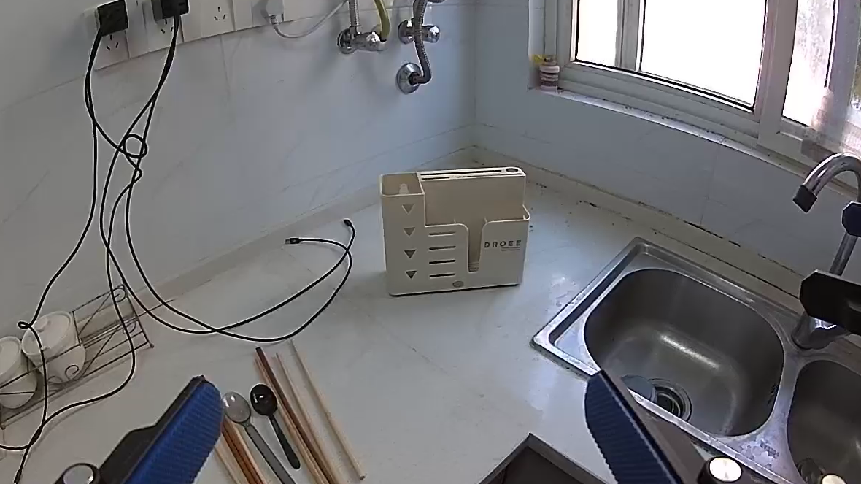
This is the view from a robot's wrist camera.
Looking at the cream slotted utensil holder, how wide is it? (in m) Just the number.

0.207

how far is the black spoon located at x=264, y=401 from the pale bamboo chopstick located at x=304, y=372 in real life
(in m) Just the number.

0.071

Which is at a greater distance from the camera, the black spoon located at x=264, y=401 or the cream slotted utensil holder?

cream slotted utensil holder

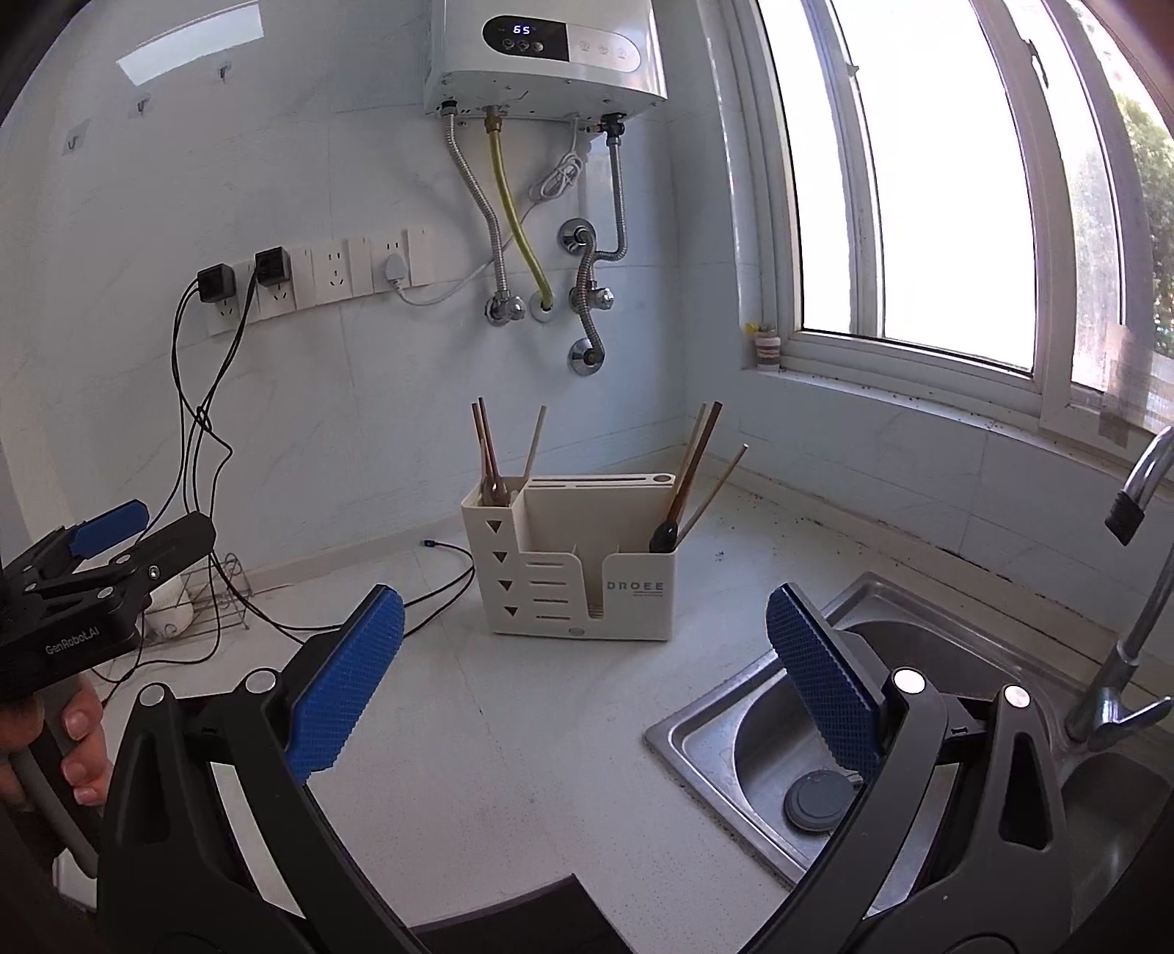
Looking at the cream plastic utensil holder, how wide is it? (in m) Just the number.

0.204

